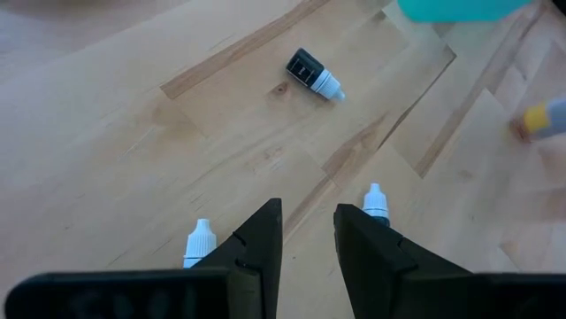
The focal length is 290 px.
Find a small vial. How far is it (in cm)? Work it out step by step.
Pixel: (305, 67)
Endpoints: (292, 57), (343, 99)
Apparent size = sqrt((343 - 292)**2 + (99 - 57)**2) = 66 px
Actual size ~ 5.0 cm
Depth = focal length * actual size / apparent size = 290 * 5.0 / 66 = 22.0 cm
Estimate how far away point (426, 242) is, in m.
0.215
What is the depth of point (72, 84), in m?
0.163
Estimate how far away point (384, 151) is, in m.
0.228
